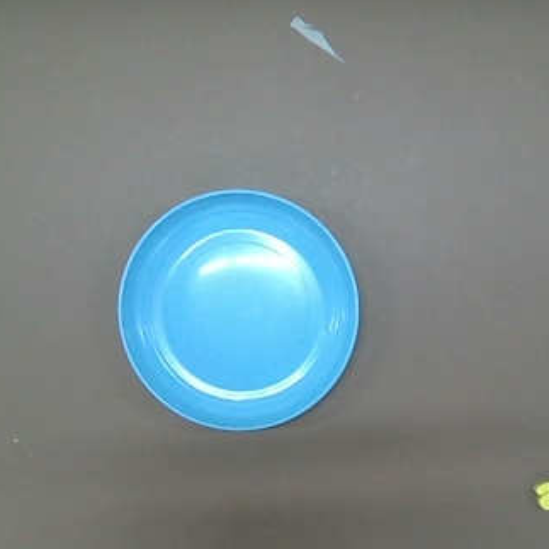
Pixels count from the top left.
* **width across the blue plate:** 20.0 cm
* **range to the blue plate:** 56.0 cm
